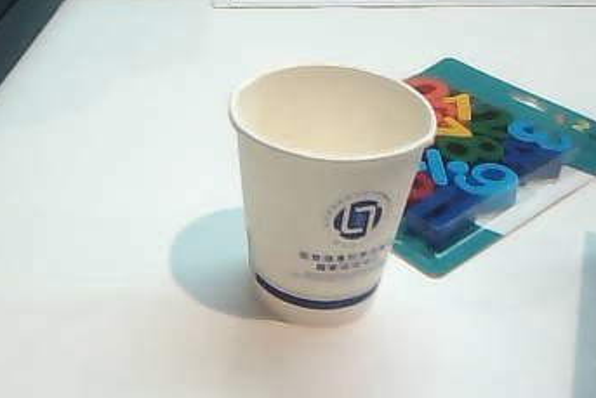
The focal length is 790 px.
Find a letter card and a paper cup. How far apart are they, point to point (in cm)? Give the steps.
Letter card: at (499, 164), depth ≈ 39.6 cm
Paper cup: at (331, 190), depth ≈ 27.0 cm
Difference across the image ≈ 10.5 cm
Depth difference = 39.6 - 27.0 = 12.6 cm
Total distance = sqrt(difference across the image^2 + depth difference^2) = sqrt(10.5^2 + 12.6^2) = 16.4 cm
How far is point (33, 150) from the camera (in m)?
0.423
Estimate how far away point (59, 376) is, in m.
0.291
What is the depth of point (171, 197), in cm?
38.7
